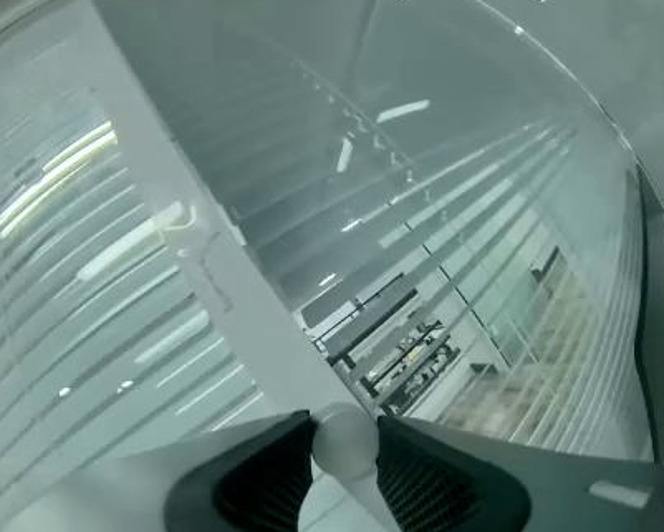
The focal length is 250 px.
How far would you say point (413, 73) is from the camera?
284 millimetres

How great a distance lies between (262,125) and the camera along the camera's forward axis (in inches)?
7.78

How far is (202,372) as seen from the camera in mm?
119

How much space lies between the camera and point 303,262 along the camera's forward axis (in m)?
0.158

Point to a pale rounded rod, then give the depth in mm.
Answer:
[348,444], 91 mm

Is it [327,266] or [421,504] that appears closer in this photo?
[421,504]

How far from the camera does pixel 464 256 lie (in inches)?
7.46

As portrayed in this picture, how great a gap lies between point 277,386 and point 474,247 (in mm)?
187

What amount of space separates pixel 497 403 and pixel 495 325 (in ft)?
0.197

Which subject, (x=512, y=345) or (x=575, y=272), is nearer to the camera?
(x=512, y=345)

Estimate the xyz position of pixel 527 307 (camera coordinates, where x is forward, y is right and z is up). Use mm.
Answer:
(186, 175, -33)

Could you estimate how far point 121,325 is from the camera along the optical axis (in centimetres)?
11.8

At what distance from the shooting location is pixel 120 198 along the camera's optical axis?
0.144 metres

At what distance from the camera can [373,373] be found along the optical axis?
0.453ft

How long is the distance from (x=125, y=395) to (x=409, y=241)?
210 mm

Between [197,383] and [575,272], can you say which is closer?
[197,383]

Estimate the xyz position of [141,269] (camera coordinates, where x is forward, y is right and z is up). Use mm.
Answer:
(132, -115, 0)

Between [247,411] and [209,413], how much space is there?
0.021 metres
